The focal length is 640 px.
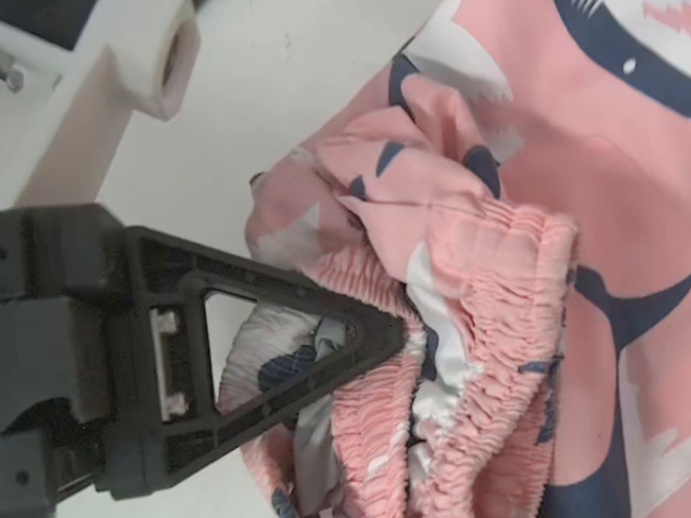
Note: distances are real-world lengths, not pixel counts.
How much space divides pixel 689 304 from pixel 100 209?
156mm

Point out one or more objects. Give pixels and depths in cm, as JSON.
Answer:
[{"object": "gathered waistband", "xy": [460, 361], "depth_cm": 16.7}]

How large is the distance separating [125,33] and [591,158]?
144mm

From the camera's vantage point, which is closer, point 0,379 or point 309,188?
point 0,379

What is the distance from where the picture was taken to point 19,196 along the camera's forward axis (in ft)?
0.563

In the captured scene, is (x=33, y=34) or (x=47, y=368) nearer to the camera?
(x=47, y=368)

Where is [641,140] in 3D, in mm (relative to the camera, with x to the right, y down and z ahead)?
(92, -34, 194)

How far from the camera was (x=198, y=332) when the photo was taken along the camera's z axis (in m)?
0.183

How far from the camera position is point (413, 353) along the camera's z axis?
0.594 ft

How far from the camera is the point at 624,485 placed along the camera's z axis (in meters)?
0.166

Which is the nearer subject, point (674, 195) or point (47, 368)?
point (47, 368)

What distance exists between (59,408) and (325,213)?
0.092 metres

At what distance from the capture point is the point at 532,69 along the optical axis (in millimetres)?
221

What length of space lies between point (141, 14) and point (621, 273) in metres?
0.155

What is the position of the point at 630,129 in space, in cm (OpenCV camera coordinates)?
(9.0, -3.7, 19.7)

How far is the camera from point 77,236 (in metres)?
0.151

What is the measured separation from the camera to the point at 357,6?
1.052 ft

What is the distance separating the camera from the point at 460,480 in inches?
6.21
